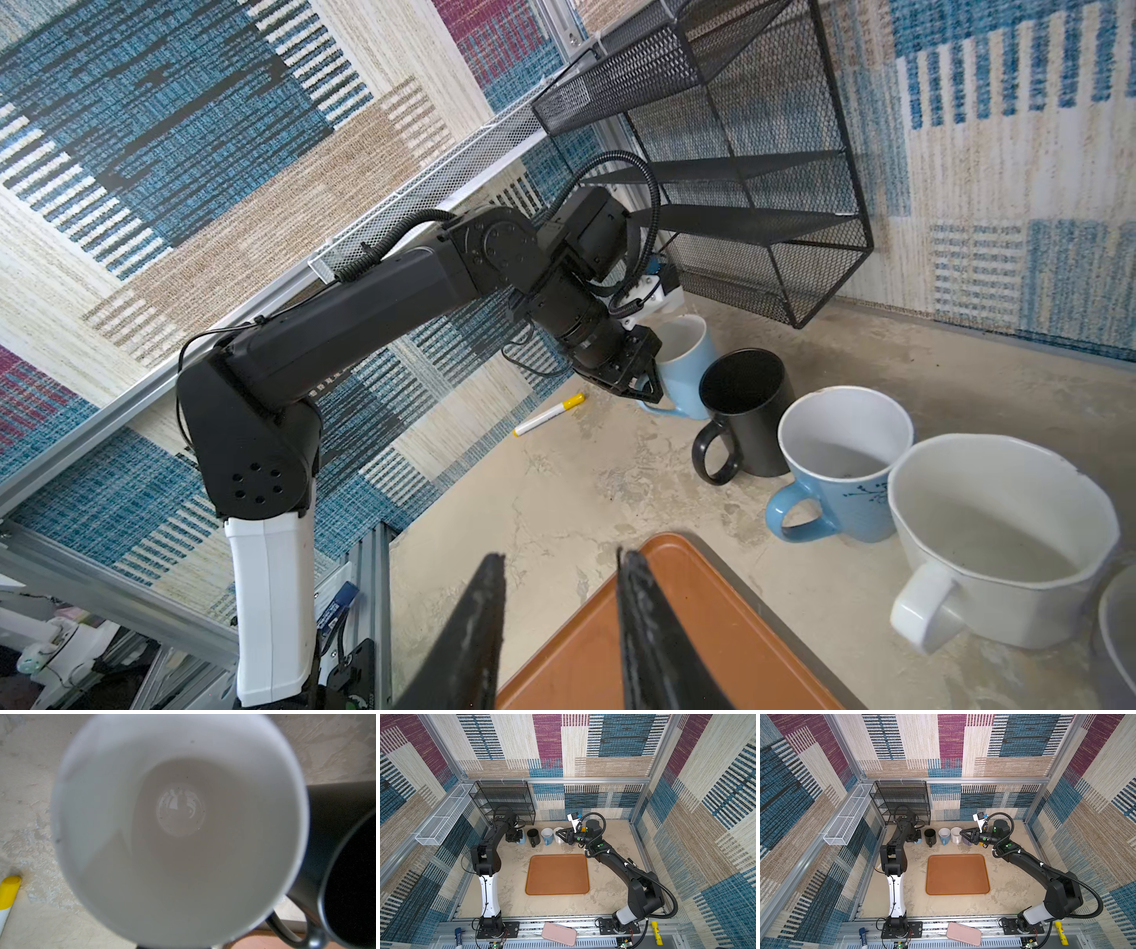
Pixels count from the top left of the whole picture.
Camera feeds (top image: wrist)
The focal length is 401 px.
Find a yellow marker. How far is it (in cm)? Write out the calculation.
Location: (550, 415)
Edge pixels: (514, 433), (584, 395)
Size in the image = √((584 − 514)² + (433 − 395)²) = 80 px
True size ≈ 13.8 cm
Distance from the camera = focal length × true size ÷ size in the image = 401 × 13.8 ÷ 80 = 69.2 cm
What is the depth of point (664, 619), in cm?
7.1
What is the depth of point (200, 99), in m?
0.493
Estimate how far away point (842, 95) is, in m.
0.390
